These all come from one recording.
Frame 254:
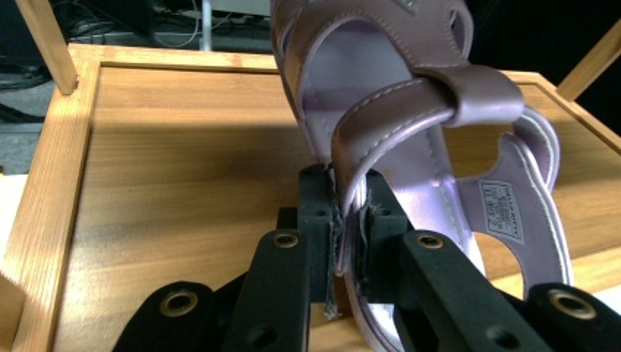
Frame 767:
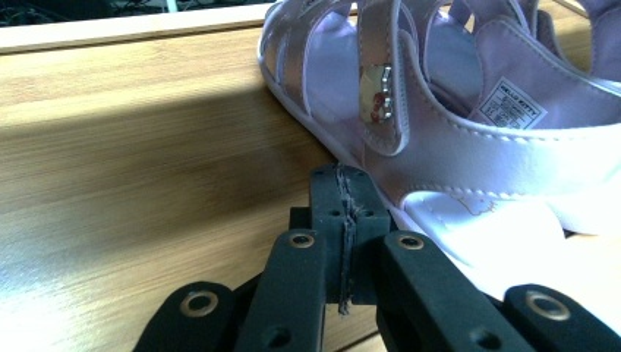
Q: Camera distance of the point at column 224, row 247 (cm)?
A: about 11.1 centimeters
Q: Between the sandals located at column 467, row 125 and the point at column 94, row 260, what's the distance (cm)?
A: about 11.9 centimeters
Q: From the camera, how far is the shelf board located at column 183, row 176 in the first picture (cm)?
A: about 16.7 centimeters
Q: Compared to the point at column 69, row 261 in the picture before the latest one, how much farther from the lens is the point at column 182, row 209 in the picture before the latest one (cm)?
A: about 2.8 centimeters
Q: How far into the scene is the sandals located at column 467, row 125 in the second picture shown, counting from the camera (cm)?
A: about 7.8 centimeters
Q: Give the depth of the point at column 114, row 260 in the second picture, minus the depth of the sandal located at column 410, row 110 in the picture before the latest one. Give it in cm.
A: 3.0 centimeters
